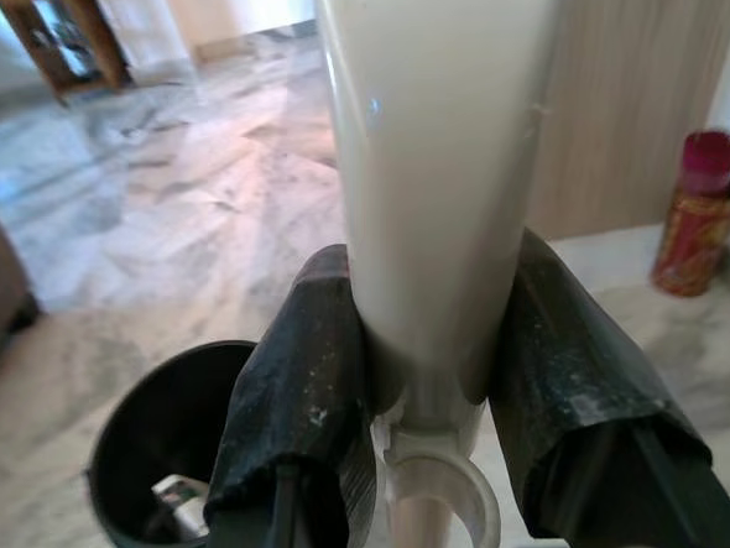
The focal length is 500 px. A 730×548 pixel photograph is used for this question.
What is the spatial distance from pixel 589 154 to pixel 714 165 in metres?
0.218

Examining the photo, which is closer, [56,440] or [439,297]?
[439,297]

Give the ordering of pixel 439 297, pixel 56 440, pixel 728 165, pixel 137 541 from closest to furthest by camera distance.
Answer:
pixel 439 297
pixel 137 541
pixel 728 165
pixel 56 440

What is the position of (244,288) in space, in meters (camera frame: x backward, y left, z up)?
(-1.216, 0.290, -0.036)

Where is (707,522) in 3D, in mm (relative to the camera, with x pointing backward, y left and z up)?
(-80, -54, -39)

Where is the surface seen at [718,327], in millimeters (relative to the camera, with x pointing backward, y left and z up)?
(-890, -628, -94)

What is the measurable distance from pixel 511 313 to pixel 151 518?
2.344 feet

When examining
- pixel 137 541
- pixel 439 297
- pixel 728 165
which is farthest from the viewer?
pixel 728 165

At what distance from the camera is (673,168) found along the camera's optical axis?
0.993m

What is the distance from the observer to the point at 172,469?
72.5 cm

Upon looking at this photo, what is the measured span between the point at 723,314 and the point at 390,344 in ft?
3.479

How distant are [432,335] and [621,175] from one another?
1086 mm

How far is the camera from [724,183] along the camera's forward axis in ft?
2.637

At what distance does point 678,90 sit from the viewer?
0.886m

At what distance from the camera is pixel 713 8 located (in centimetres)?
80.2

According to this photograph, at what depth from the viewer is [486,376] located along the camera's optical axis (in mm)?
72

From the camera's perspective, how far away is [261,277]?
1234 millimetres

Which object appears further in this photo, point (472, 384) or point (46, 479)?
point (46, 479)

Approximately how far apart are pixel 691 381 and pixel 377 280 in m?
0.963

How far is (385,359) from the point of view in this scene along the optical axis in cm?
6.7

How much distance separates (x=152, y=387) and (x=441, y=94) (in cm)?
71.4

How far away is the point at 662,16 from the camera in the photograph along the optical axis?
0.808 m
